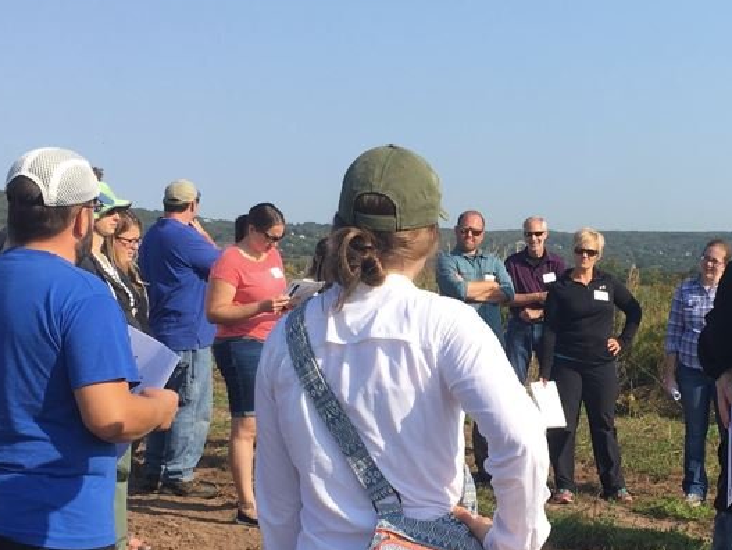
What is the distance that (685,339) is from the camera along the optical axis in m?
7.88

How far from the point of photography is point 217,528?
23.4ft

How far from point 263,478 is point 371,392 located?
1.04 ft

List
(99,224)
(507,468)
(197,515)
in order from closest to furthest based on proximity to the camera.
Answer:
(507,468)
(99,224)
(197,515)

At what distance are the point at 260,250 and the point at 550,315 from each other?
2118 mm

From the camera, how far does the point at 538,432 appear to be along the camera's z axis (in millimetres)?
2242

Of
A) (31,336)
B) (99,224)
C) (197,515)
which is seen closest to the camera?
(31,336)

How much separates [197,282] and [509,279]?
225cm

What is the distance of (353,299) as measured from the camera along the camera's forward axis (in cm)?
230

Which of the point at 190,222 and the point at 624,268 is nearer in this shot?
the point at 190,222

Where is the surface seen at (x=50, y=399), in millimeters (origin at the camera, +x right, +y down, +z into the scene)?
(-754, 306, 2976)

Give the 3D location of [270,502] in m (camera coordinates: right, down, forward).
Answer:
(-0.19, 0.46, 2.41)

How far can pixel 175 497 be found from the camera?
7933 millimetres

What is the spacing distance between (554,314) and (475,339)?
572 centimetres

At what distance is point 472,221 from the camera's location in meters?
8.37

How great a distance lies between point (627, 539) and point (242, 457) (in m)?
2.28

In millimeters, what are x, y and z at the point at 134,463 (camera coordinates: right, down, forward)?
(-1630, 1354, 8627)

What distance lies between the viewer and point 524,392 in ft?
7.47

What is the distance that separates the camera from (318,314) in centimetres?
233

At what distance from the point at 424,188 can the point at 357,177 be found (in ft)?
0.44

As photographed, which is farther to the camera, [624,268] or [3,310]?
[624,268]

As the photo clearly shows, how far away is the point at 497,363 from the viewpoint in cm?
225

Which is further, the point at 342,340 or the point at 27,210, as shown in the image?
the point at 27,210
